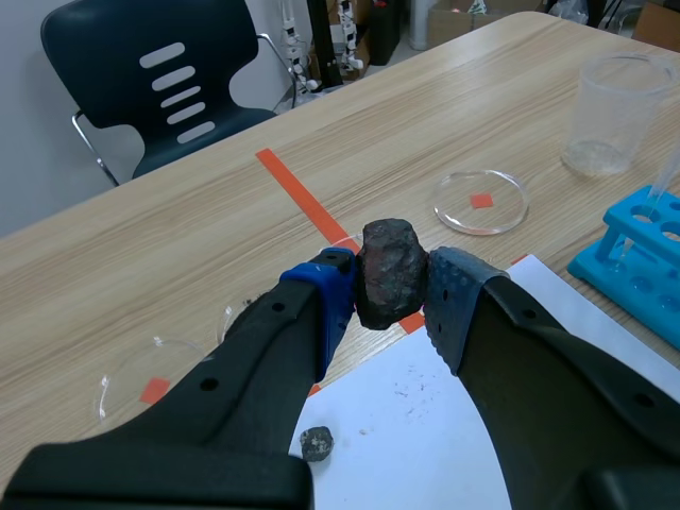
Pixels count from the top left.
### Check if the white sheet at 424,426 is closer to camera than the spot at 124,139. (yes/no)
Yes

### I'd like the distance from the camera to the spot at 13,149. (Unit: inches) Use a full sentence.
The distance from the camera to the spot at 13,149 is 47.2 inches.

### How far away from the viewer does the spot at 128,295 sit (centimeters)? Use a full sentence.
From the viewpoint of this photo, the spot at 128,295 is 39.8 centimeters away.

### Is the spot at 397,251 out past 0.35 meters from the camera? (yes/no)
No

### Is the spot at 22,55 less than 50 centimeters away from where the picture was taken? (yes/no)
No

